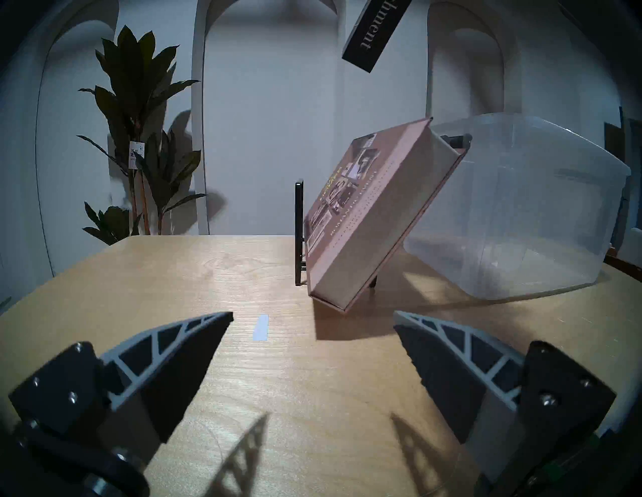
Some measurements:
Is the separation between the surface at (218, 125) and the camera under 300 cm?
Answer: yes
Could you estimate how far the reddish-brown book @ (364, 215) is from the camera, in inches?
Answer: The camera is 7.6 in from the reddish-brown book @ (364, 215).
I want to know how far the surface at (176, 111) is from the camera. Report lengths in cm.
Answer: Estimated at 113.4 cm.
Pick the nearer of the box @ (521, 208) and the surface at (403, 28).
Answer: Should be the box @ (521, 208).
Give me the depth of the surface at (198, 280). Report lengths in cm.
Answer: About 34.3 cm.
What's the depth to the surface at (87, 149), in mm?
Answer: Approximately 1232 mm.
